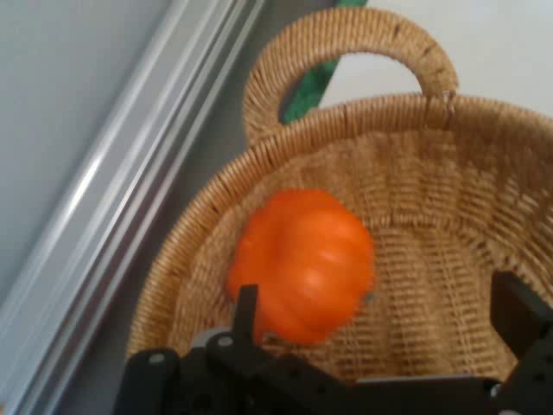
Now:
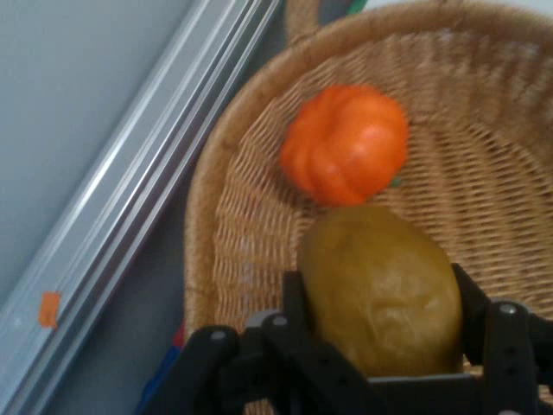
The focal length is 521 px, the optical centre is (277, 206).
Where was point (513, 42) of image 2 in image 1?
[508, 144]
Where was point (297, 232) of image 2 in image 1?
hidden
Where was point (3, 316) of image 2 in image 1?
out of view
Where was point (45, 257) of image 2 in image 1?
out of view
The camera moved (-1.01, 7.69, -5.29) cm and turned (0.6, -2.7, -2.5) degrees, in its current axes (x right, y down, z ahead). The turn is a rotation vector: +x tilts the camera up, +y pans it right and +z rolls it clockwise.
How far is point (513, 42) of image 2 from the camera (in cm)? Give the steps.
In image 1: (508, 144)
Lens distortion: small
Without the rotation = (508, 144) rotated by (-0.6, 2.7, 2.5) degrees = (540, 159)
Parallax in y = 159 - 42 = 117 px
Pixels from centre = 159 - 206 = -47 px
Depth = (focal length * move down - pixels from centre * move ahead) / parallax = (521 * 7.69 - (-47) * (-5.29)) / 117 = (4006.49 - 248.63) / 117 = 3757.86 / 117 = 32.1 cm
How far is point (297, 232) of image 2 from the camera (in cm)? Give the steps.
In image 1: hidden, so can't triangulate
Depth ~ 34.7 cm
